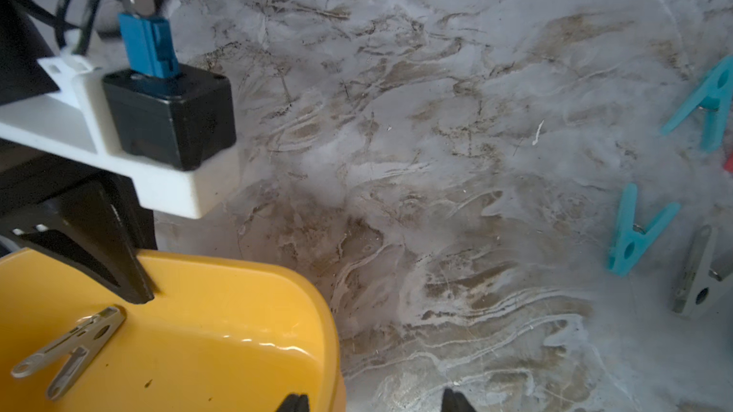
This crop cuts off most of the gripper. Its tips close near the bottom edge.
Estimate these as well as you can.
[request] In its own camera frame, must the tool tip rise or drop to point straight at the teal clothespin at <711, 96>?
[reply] Move the hand up.
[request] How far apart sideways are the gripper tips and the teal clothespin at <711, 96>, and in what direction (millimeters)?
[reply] Around 208 millimeters to the right.
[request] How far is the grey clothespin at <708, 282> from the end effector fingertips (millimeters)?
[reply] 226 millimeters away.
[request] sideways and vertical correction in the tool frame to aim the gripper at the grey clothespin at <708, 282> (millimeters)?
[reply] The gripper should go 200 millimeters to the right and 29 millimeters down.
